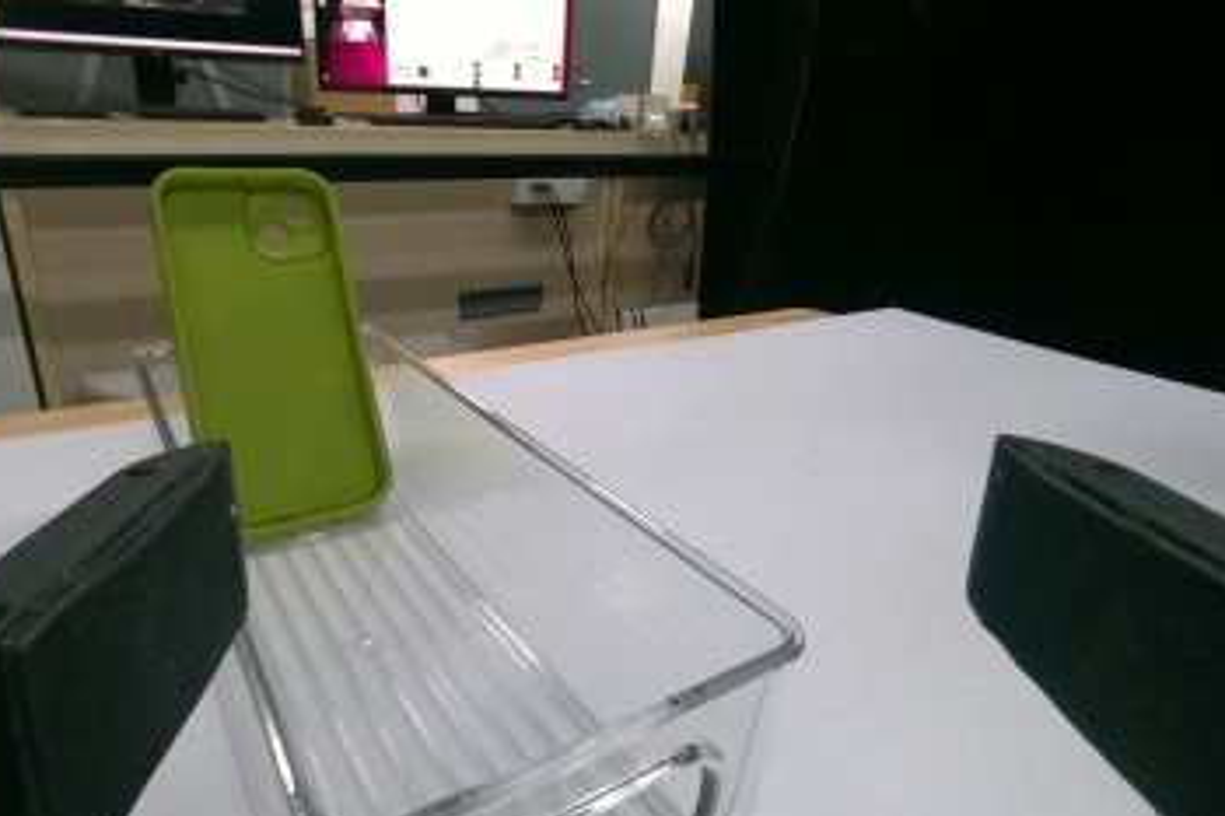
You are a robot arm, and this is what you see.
The horizontal direction the case near (271, 351) must move in the image to reach the tray near (694, 621) is right.
the depth move for the tray near (694, 621) to reach the case near (271, 351), relative to the camera, is farther
Vertical direction in the photo, the tray near (694, 621) to the case near (271, 351): up.
